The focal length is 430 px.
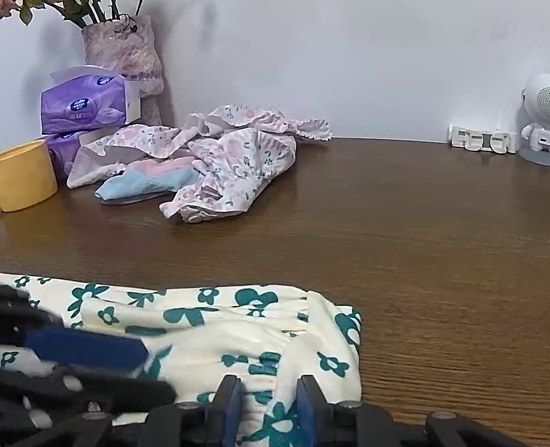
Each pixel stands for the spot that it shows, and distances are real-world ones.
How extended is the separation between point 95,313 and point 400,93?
567 millimetres

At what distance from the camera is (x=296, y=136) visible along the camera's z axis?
617 millimetres

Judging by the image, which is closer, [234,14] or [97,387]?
[97,387]

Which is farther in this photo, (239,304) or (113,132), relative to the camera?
(113,132)

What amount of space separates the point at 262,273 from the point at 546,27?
587 mm

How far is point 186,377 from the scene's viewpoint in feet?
0.555

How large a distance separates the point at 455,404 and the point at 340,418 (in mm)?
108

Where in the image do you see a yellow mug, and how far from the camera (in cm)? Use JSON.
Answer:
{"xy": [18, 175], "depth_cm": 50.4}

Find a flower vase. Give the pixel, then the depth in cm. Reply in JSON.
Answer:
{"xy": [124, 52], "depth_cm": 63.7}

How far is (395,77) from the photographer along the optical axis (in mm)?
630

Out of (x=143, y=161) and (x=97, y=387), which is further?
(x=143, y=161)

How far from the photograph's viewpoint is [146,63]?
67.0 centimetres

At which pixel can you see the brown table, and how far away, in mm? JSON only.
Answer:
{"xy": [499, 270], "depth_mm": 279}

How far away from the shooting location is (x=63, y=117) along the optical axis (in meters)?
0.558

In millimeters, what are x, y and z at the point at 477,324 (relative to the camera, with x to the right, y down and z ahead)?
(120, 56, 226)

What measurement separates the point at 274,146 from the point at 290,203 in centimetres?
8.2

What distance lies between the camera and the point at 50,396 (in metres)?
0.121

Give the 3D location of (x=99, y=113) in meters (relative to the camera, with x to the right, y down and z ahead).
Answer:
(-0.248, -0.164, 0.565)

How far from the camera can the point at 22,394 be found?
11.4cm

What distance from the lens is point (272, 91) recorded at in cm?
70.6
